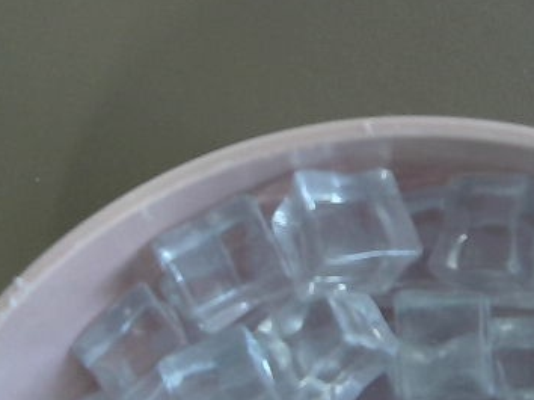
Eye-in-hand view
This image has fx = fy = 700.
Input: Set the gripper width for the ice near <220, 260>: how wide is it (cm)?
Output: 2.7
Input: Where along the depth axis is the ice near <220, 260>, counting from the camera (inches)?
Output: 5.8
